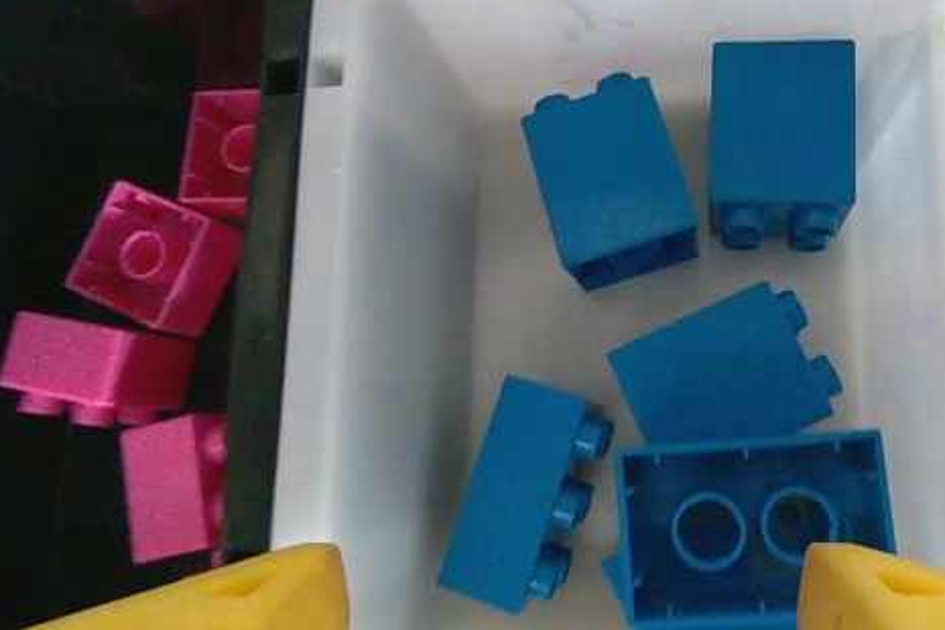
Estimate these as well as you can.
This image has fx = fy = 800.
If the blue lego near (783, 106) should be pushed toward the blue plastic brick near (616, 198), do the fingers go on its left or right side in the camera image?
Right
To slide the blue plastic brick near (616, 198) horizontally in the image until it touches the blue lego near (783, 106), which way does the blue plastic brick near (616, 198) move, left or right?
Right
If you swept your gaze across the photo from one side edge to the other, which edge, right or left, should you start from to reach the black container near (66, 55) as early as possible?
Left
